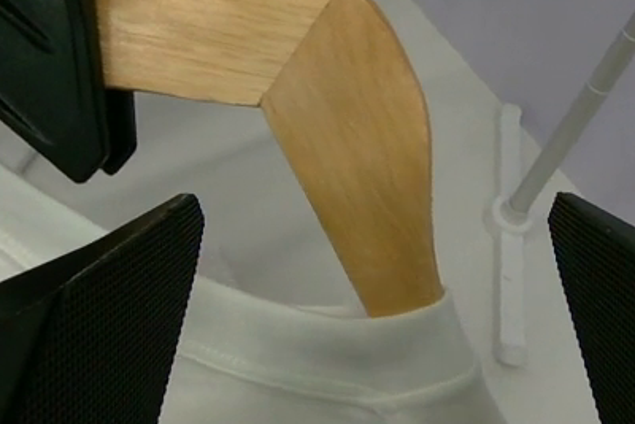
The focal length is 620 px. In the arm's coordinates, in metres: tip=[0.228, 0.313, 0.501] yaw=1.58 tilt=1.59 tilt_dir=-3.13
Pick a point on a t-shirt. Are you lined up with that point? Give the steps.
T-shirt: at (345, 402)
Going straight down, the gripper lands at: (345, 260)
Error right in the picture ≈ 0.008 m
Error up in the picture ≈ -0.026 m
Picture right, in the arm's axes = (cos(yaw), sin(yaw)) = (cos(1.58), sin(1.58)) = (-0.009, 1.000)
Picture up, in the arm's axes = (-sin(yaw), cos(yaw)) = (-1.000, -0.009)
Move = error right × picture right + error up × picture up = 0.008 × (-0.009, 1.000) + (-0.026) × (-1.000, -0.009) = (0.026, 0.008) m
Target = tip + move = (0.228, 0.313) + (0.026, 0.008) = (0.254, 0.321) m
Distance to move = √(0.026² + 0.008²) = 0.027 m
Lined up (within 0.02 m)? 0.027 ≥ 0.02, so no
